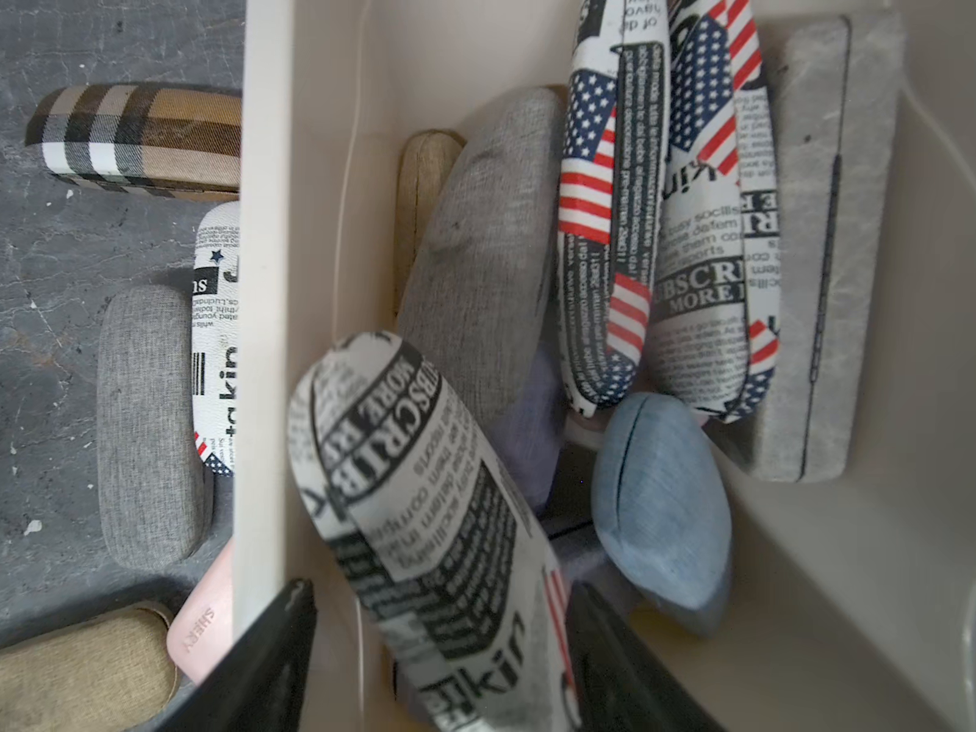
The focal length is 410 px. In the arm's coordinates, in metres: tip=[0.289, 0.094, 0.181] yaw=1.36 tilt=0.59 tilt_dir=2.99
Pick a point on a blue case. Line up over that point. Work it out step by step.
Blue case: pixel (660, 507)
Going straight down, the gripper lands at: (447, 600)
Offset right in the image ≈ 0.073 m
Offset up in the image ≈ 0.012 m
Image right, in the arm's axes = (cos(yaw), sin(yaw)) = (cos(1.36), sin(1.36)) = (0.209, 0.978)
Image up, in the arm's axes = (-sin(yaw), cos(yaw)) = (-0.978, 0.209)
Move = offset right · image right + offset up · image up = 0.073 · (0.209, 0.978) + 0.012 · (-0.978, 0.209) = (0.004, 0.074) m
Goal = tip + move = (0.289, 0.094) + (0.004, 0.074) = (0.293, 0.168) m
Length of the move = √(0.004² + 0.074²) = 0.074 m
Lined up to begin with (within 0.02 m)? 0.074 ≥ 0.02, so no
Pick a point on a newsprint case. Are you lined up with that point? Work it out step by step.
Newsprint case: pixel (425, 507)
Going straight down, the gripper lands at: (447, 600)
Offset right in the image ≈ -0.003 m
Offset up in the image ≈ 0.024 m
Image right, in the arm's axes = (cos(yaw), sin(yaw)) = (cos(1.36), sin(1.36)) = (0.209, 0.978)
Image up, in the arm's axes = (-sin(yaw), cos(yaw)) = (-0.978, 0.209)
Move = offset right · image right + offset up · image up = -0.003 · (0.209, 0.978) + 0.024 · (-0.978, 0.209) = (-0.024, 0.002) m
Goal = tip + move = (0.289, 0.094) + (-0.024, 0.002) = (0.265, 0.096) m
Length of the move = √((-0.024)² + 0.002²) = 0.024 m
Lined up (within 0.02 m)? 0.024 ≥ 0.02, so no
